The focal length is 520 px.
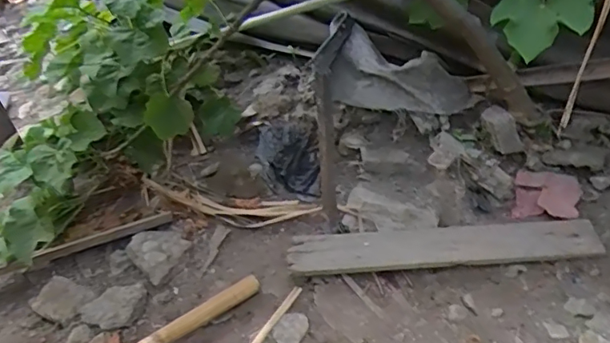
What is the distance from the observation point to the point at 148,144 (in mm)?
1185

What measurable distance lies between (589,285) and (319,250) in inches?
19.54

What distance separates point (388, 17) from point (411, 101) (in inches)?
8.89

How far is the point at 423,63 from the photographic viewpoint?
1.219 metres

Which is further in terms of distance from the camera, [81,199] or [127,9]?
[81,199]

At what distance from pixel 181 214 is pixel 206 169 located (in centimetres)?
15.3

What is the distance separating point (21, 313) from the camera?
3.420 feet

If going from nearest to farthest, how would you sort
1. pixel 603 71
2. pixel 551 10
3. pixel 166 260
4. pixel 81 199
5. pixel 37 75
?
pixel 551 10
pixel 603 71
pixel 166 260
pixel 81 199
pixel 37 75

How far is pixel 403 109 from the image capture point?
123.2cm

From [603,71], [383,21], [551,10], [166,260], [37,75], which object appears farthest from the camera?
[37,75]

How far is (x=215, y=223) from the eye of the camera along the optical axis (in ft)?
3.757

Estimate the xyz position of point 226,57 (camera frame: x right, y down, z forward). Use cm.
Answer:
(-22.0, -32.0, 148.0)

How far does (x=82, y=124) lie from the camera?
100.9cm

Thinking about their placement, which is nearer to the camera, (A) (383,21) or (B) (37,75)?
(A) (383,21)

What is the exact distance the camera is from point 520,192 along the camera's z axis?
1100 millimetres

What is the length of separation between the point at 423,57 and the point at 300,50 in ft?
1.266

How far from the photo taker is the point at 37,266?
42.58 inches

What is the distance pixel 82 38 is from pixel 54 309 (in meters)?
0.730

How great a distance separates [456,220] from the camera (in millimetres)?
1076

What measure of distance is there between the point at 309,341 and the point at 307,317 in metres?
0.044

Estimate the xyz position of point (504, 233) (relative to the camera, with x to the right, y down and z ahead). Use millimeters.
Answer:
(400, 125, 1042)

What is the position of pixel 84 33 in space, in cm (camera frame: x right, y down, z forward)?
(-56.8, -35.6, 135.7)

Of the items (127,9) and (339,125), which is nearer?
(127,9)
